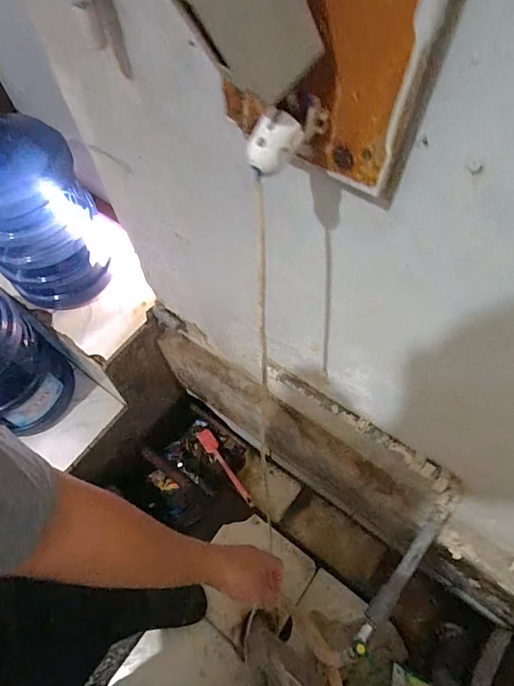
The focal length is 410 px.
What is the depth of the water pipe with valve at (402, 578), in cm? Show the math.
Endpoints: (441, 507), (353, 654)
Actual size ≈ 26.5 cm
Size in pixels = √((441 − 353)² + (654 − 507)²) = 171 px
Depth = focal length × actual size / size in pixels = 410 × 26.5 / 171 = 63.5 cm
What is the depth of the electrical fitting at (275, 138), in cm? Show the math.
Endpoints: (293, 117), (251, 166)
Actual size ≈ 5.0 cm
Size in pixels = √((293 − 251)² + (166 − 117)²) = 65 px
Depth = focal length × actual size / size in pixels = 410 × 5.0 / 65 = 31.5 cm
